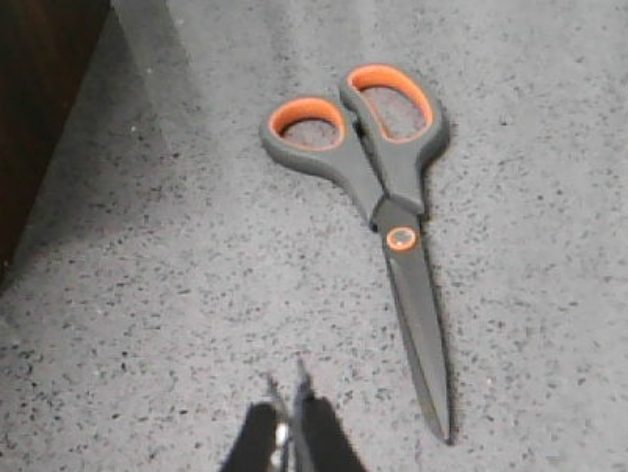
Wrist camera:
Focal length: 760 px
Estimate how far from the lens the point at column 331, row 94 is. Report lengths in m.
0.38 metres

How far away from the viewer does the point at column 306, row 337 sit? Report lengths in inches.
11 inches

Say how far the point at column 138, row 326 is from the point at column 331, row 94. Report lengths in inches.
6 inches

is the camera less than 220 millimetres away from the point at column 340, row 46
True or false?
false

